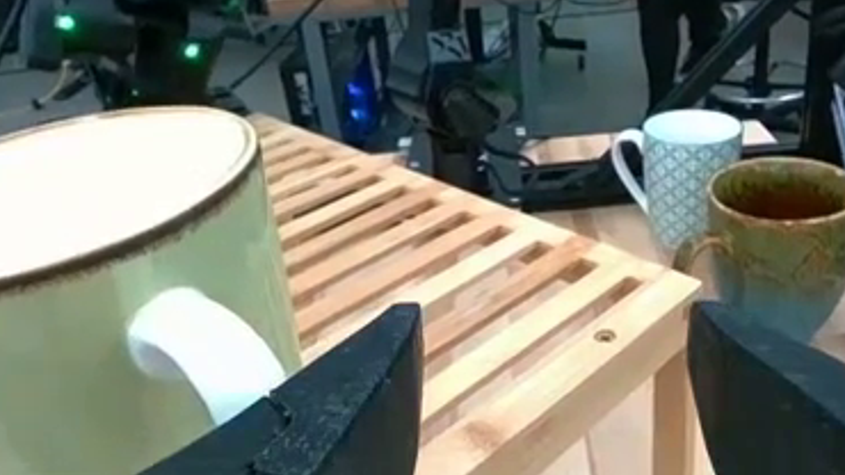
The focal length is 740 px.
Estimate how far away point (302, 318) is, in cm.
32.6
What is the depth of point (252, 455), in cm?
6.3
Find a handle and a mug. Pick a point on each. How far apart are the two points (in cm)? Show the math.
Handle: at (195, 345), depth ≈ 13.8 cm
Mug: at (53, 279), depth ≈ 14.2 cm
Offset in the image plane ≈ 3.2 cm
Depth offset = 14.2 - 13.8 = 0.4 cm
Distance = √(offset in the image plane² + depth offset²) = √(3.2² + 0.4²) = 3.2 cm
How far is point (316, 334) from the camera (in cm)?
31.9
